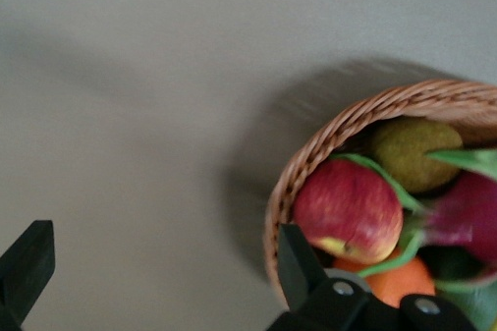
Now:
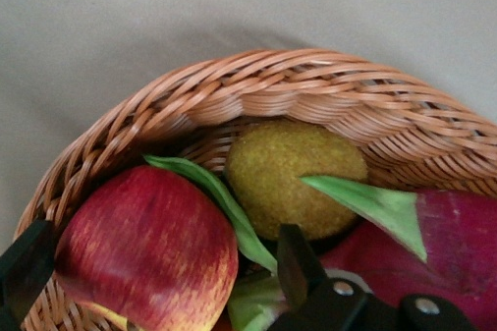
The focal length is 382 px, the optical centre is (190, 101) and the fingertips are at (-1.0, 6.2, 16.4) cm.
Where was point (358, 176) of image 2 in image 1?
[458, 145]
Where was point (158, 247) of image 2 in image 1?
[366, 206]
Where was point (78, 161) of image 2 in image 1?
[299, 171]
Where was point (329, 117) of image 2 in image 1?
[433, 113]
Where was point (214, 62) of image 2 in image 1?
[366, 102]
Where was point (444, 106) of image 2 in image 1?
out of view
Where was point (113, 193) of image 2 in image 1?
[328, 179]
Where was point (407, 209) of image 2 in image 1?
[495, 160]
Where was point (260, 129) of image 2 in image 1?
[390, 128]
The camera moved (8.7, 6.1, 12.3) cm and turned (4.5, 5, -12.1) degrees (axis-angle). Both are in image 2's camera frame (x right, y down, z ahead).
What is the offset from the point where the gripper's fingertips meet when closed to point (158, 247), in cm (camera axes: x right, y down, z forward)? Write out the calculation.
Same point in image 1: (366, 206)
Lens distortion: small
Corrected for the turn = (366, 206) rotated by (-4.5, -5, 12.1) degrees = (303, 266)
Parallax in x = 303 - 158 = 145 px
Pixels from centre = 303 - 190 = 113 px
Depth = (focal length * move right - pixels from centre * move ahead) / parallax = (382 * 8.7 - 113 * 12.3) / 145 = (3323.4 - 1389.9) / 145 = 1933.5 / 145 = 13.3 cm
Right of the camera = (x - centre x) * depth / focal length = (158 - 190) * 13.3 / 382 = -1.1 cm
Down from the camera = (y - centre y) * depth / focal length = (247 - 101) * 13.3 / 382 = 5.1 cm
From the fingertips = (right, down, depth) - fingertips = (-1.1, 5.1, 13.3) - (-1.0, 6.2, 16.4) = (-0.1, -1.1, -3.1) cm
Is that point where the fingertips would close? maybe
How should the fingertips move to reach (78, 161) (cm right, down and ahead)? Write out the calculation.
Same point in image 1: (299, 171)
Lens distortion: small
Corrected for the turn = (299, 171) rotated by (-4.5, -5, 12.1) degrees = (246, 219)
Parallax in x = 246 - 78 = 168 px
Pixels from centre = 246 - 190 = 56 px
Depth = (focal length * move right - pixels from centre * move ahead) / parallax = (382 * 8.7 - 56 * 12.3) / 168 = (3323.4 - 688.8) / 168 = 2634.6 / 168 = 15.7 cm
Right of the camera = (x - centre x) * depth / focal length = (78 - 190) * 15.7 / 382 = -4.6 cm
Down from the camera = (y - centre y) * depth / focal length = (161 - 101) * 15.7 / 382 = 2.5 cm
From the fingertips = (right, down, depth) - fingertips = (-4.6, 2.5, 15.7) - (-1.0, 6.2, 16.4) = (-3.6, -3.7, -0.7) cm
Is that point where the fingertips would close? no
